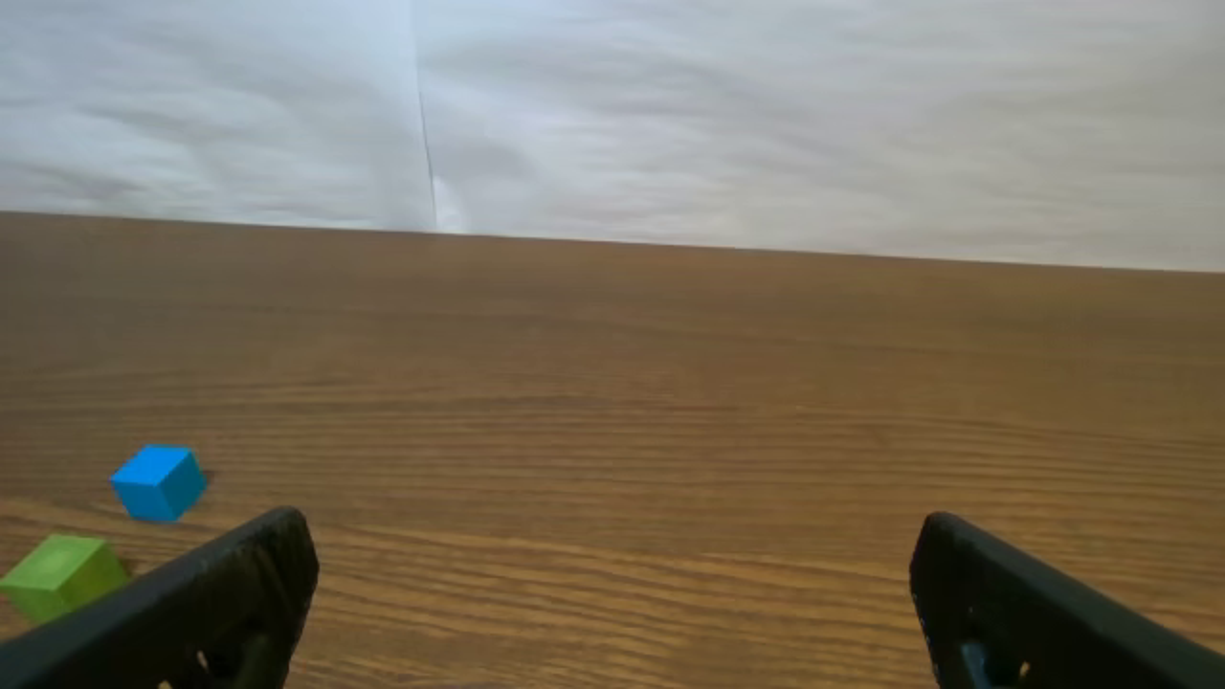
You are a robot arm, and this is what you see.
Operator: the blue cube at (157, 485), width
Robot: approx. 41 millimeters
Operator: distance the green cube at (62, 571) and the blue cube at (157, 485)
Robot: approx. 54 millimeters
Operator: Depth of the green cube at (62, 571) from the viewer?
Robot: approx. 261 millimeters
